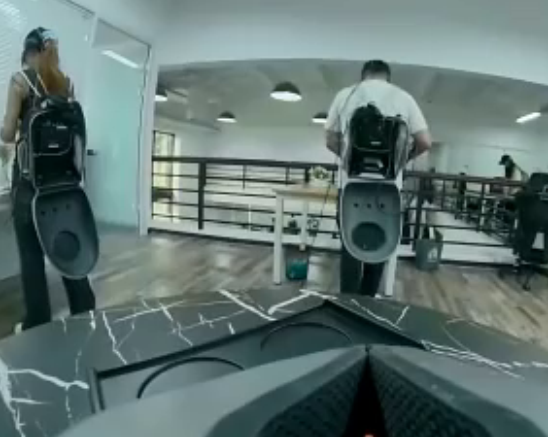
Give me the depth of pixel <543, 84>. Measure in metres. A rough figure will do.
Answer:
Approx. 2.11 metres.
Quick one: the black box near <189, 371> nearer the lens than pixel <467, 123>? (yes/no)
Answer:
Yes.
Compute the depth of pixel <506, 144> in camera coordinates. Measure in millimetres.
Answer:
Approx. 3744 millimetres.
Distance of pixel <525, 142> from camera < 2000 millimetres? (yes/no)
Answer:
No.
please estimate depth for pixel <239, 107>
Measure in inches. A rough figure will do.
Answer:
Approx. 202 inches.
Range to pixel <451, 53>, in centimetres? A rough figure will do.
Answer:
Approx. 243 centimetres.
